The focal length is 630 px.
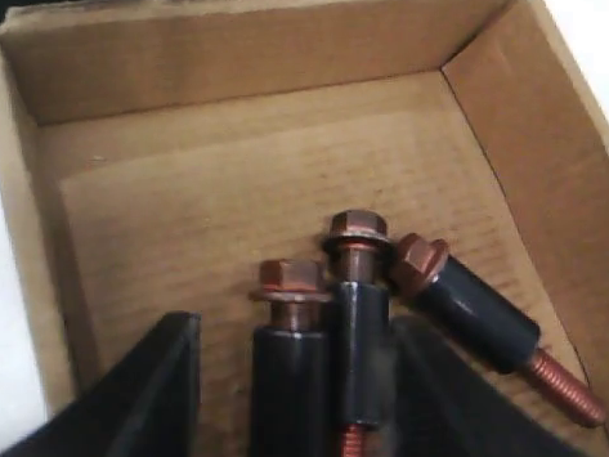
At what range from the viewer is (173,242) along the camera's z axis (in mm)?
169

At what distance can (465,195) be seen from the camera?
0.21 m

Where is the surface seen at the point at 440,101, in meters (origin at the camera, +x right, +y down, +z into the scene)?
(0.046, -0.043, 0.215)

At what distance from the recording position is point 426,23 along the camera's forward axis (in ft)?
0.62

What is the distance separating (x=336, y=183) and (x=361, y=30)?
0.04m

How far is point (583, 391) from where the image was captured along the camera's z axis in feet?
0.61

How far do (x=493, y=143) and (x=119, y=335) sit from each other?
0.13 meters

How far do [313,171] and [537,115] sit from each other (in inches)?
2.71

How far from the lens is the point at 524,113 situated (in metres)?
0.19

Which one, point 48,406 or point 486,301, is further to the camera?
point 486,301

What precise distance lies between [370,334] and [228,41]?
3.26 inches

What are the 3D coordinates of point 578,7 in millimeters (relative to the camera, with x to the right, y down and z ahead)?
(113, -92, 264)

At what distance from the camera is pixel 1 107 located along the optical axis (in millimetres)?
126

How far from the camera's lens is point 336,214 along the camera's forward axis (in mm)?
178

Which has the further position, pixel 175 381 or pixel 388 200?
pixel 388 200

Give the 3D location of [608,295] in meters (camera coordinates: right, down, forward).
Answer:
(0.086, 0.019, 0.185)

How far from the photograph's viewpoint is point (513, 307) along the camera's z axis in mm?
181

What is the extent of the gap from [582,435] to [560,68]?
0.349 feet

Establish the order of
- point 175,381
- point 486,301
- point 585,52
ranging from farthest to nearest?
1. point 585,52
2. point 486,301
3. point 175,381

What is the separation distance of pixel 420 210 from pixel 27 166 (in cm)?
11.8

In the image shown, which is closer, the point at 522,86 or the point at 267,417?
the point at 267,417

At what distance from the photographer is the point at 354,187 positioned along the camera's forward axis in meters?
0.19

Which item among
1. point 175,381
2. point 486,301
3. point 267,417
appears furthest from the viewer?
point 486,301
